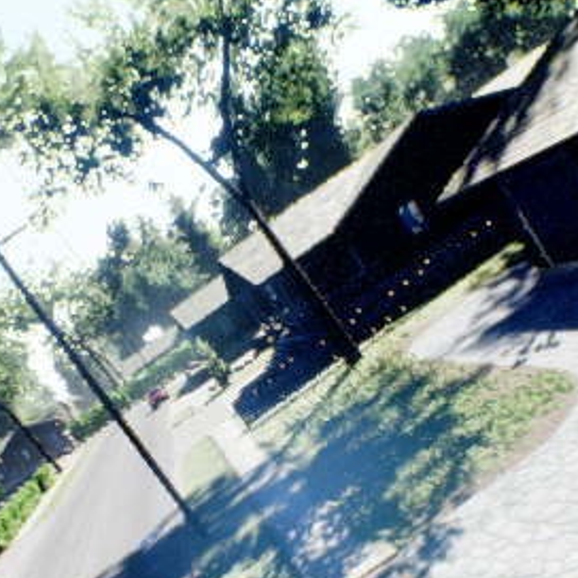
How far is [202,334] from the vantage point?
6046cm

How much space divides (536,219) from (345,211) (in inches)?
517

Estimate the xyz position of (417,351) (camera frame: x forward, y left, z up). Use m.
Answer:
(22.04, -4.00, -2.15)

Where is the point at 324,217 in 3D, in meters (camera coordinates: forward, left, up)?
(35.05, -1.57, 3.21)

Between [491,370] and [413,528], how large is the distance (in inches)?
237

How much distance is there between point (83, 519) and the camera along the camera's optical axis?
31303mm

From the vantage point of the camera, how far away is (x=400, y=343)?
24632mm

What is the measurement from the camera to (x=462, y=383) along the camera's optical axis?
16555mm

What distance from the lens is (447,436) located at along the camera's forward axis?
13.7 meters

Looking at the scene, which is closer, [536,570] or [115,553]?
[536,570]

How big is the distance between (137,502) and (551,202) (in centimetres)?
1900

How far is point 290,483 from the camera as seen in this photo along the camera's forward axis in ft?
55.5

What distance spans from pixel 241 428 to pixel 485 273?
11244 millimetres

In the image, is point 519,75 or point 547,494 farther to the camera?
point 519,75

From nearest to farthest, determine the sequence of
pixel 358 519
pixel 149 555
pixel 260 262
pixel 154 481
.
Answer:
pixel 358 519 → pixel 149 555 → pixel 154 481 → pixel 260 262

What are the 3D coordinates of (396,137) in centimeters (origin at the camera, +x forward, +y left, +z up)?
(3464, -489, 683)

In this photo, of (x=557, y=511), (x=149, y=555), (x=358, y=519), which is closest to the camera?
(x=557, y=511)

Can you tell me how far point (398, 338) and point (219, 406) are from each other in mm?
15433

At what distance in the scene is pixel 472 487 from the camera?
36.9 ft

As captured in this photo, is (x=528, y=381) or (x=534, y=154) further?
(x=534, y=154)

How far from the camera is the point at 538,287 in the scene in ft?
66.9

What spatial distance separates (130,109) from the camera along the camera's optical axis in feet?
92.9

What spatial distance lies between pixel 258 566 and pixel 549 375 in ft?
22.4
